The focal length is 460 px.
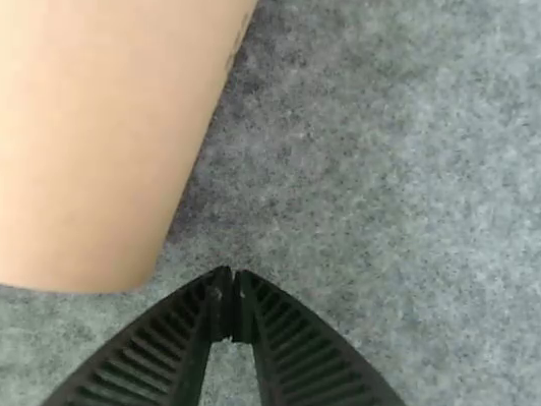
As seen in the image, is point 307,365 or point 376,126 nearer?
point 307,365

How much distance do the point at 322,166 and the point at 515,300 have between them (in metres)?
0.075

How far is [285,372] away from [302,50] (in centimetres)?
10.2

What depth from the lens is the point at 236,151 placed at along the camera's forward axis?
14.7 centimetres

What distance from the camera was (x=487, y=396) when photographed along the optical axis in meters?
0.151

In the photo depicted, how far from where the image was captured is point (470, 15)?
154mm

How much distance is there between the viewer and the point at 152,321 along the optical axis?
0.103 meters

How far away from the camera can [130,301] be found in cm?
14.2

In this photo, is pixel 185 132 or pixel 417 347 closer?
pixel 185 132

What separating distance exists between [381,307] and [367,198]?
1.38 inches

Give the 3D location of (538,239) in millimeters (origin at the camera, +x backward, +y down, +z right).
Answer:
(-153, 12, 86)

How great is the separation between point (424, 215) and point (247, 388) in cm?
7.9

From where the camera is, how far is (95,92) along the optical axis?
84mm

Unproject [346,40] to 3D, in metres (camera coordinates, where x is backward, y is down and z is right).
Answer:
(-0.152, -0.053, 0.025)

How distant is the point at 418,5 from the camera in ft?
0.504

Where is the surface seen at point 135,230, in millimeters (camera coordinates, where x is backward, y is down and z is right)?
(-99, 6, -29)

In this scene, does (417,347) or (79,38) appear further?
(417,347)

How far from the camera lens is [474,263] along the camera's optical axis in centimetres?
15.2

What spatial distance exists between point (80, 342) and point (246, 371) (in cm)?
5.2

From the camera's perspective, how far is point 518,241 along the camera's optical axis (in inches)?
6.03

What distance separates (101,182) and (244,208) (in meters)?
0.061
